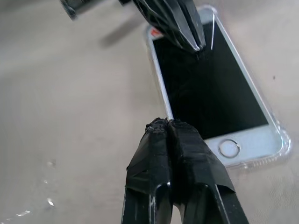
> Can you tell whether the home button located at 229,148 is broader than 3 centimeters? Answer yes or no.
no
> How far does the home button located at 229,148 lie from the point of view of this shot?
10.6 centimeters
